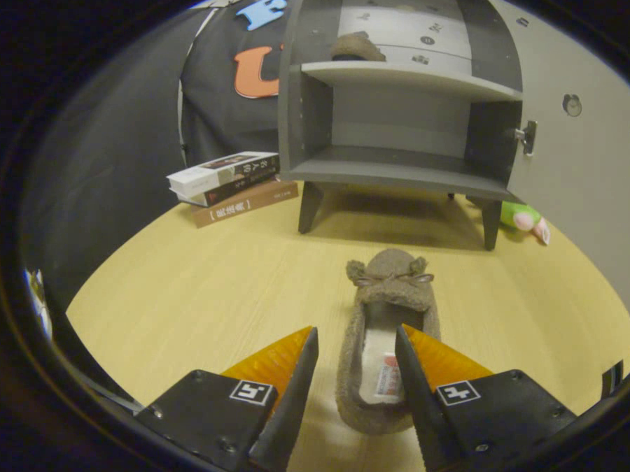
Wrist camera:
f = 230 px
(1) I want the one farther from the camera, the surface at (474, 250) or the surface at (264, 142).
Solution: surface at (264, 142)
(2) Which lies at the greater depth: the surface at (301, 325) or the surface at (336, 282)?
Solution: surface at (336, 282)
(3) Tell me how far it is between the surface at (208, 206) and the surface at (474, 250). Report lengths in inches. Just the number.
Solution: 20.6
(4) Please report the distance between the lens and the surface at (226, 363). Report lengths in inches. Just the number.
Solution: 7.4
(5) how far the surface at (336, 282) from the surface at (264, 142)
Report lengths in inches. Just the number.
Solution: 26.7
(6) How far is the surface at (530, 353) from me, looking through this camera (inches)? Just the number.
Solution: 5.3
